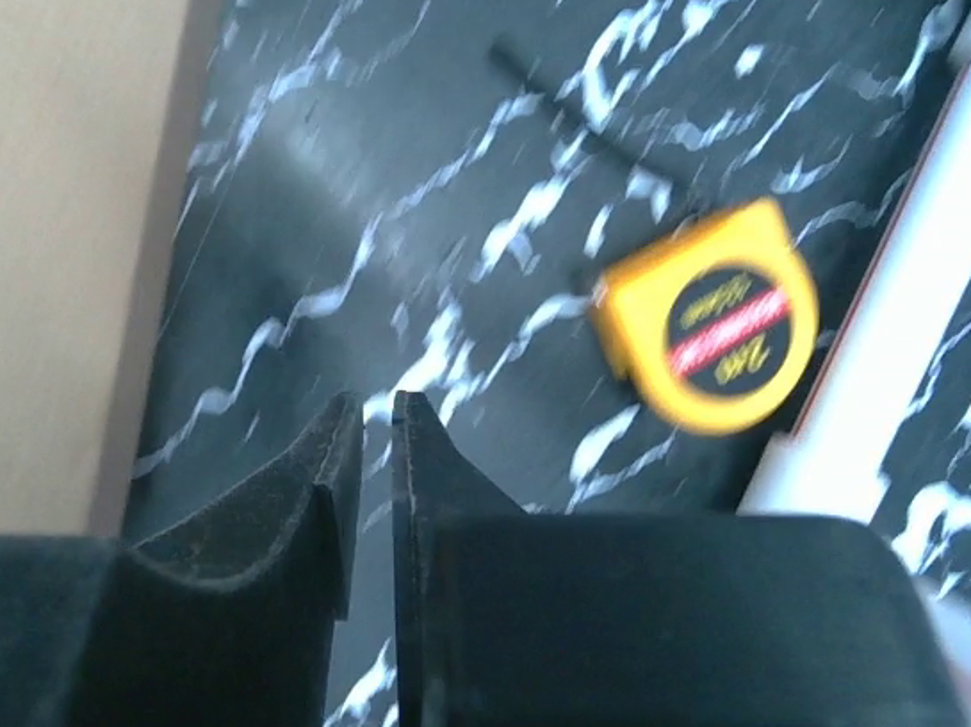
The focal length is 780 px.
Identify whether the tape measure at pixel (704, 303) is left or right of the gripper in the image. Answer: Right
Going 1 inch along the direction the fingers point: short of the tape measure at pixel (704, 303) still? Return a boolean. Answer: True
